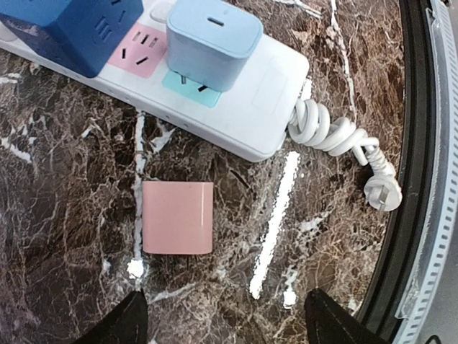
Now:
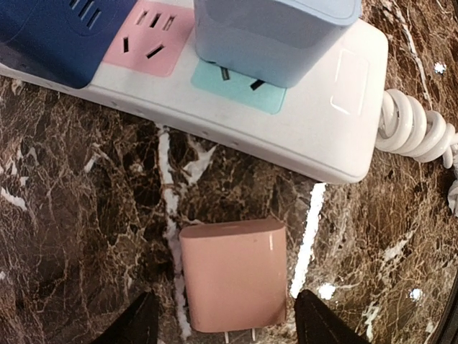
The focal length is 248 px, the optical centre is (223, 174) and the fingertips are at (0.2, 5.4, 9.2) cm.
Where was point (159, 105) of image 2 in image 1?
[140, 95]
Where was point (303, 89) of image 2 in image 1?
[232, 93]
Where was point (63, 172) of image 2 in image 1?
[65, 136]
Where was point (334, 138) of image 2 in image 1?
[250, 126]
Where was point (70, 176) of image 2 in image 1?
[70, 139]
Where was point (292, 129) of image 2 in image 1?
[222, 118]
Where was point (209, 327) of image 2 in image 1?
[154, 249]
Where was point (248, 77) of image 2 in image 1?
[198, 83]
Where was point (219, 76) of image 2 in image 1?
[180, 81]
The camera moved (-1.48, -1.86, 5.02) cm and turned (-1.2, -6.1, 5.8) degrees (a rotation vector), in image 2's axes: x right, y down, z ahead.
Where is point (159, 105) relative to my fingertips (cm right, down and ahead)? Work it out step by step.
In image 1: (140, 95)
Lens distortion: small
With the camera's turn undone = (140, 95) rotated by (1.2, 6.1, -5.8) degrees = (160, 99)
Parallax in y = 99 - 105 = -6 px, too small to triangulate
Depth ≈ 8.5 cm
Right of the camera ≈ -2.3 cm
Down from the camera ≈ -2.5 cm
From the fingertips = (right, down, depth) - fingertips = (-2.3, -2.5, 8.5) - (0.2, 5.4, 9.2) = (-2.5, -7.9, -0.7) cm
Would closing now pinch that exact spot? no
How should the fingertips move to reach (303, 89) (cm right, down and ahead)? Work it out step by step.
In image 1: (232, 93)
Lens distortion: too large to triangulate
Depth ≈ 8.6 cm
Right of the camera ≈ 3.0 cm
Down from the camera ≈ -3.2 cm
From the fingertips = (right, down, depth) - fingertips = (3.0, -3.2, 8.6) - (0.2, 5.4, 9.2) = (2.8, -8.6, -0.6) cm
Would closing now pinch that exact spot? no
